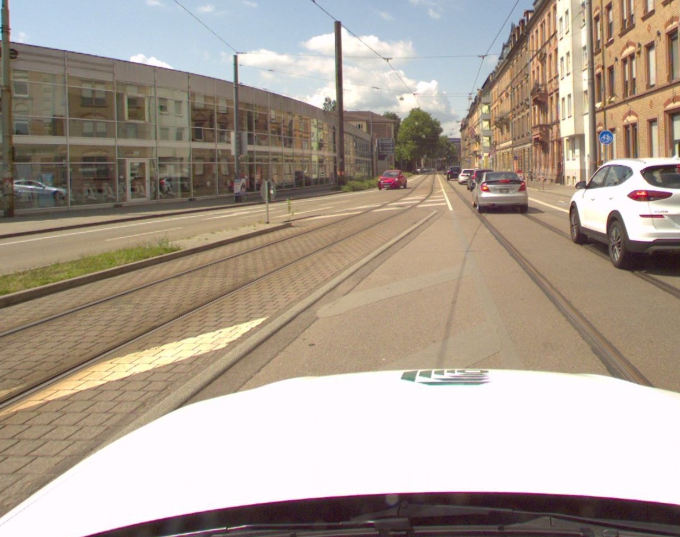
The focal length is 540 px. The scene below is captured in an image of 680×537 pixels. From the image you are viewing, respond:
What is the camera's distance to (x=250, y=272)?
8.84 meters

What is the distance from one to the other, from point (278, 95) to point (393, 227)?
92.3 feet

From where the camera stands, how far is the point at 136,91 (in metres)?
29.6

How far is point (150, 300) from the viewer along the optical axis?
7.41 m

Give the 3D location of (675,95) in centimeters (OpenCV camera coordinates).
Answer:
(1305, -645, 1823)

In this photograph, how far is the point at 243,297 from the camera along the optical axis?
726 centimetres

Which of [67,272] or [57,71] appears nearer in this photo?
[67,272]

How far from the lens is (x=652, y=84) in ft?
67.0

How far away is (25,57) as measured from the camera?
24.3 m

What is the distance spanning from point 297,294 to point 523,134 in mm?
52063

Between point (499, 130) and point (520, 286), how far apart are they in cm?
7251

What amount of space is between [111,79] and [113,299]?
75.7ft

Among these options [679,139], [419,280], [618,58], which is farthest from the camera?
[618,58]

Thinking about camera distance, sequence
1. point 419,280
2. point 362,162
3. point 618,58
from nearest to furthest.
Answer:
1. point 419,280
2. point 618,58
3. point 362,162

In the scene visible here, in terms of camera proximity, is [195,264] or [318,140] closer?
[195,264]

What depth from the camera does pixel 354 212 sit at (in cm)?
1979

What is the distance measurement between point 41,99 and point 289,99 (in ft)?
61.3

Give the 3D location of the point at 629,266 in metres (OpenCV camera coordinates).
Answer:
(4.09, 0.03, 7.08)

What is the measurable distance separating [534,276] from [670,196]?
6.98 feet

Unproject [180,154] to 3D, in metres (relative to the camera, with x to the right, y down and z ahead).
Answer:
(-8.92, -6.63, 32.48)

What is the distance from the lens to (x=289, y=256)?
10.1 m

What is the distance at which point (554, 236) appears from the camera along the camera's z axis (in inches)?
436

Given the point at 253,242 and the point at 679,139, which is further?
the point at 679,139
